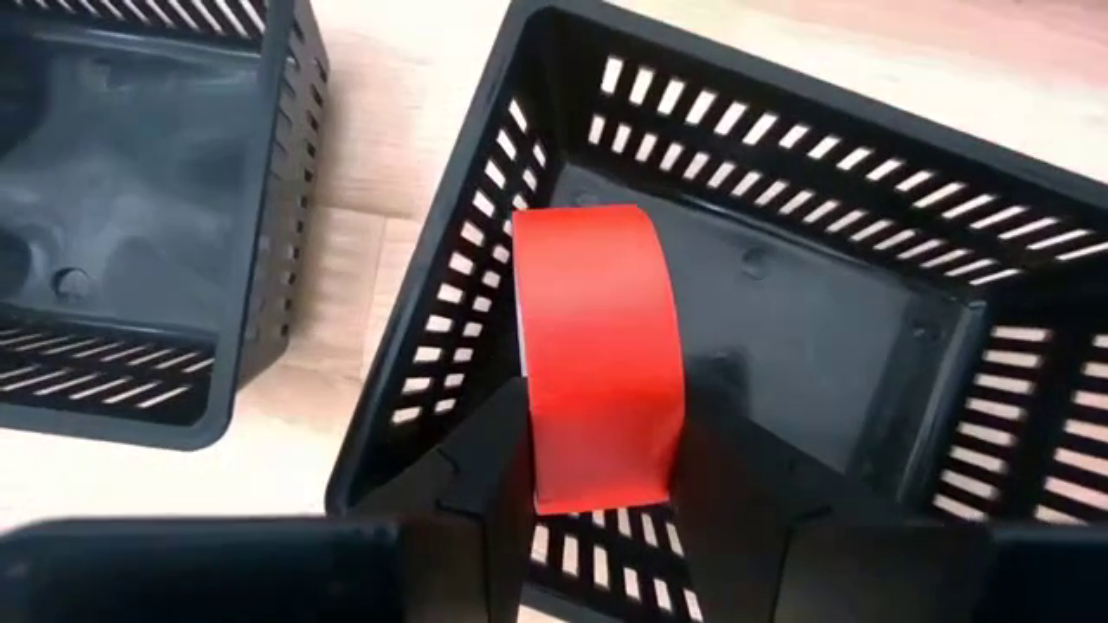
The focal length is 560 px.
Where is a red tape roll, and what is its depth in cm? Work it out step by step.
Location: (598, 312)
Edge pixels: (588, 209), (616, 505)
Size in pixels = sqrt((616 - 588)^2 + (505 - 209)^2) = 297 px
Real size: about 5.3 cm
Distance from the camera = focal length * real size / size in pixels = 560 * 5.3 / 297 = 10.0 cm
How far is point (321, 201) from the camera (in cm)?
16.3
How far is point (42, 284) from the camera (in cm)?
15.8
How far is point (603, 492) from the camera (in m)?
0.094
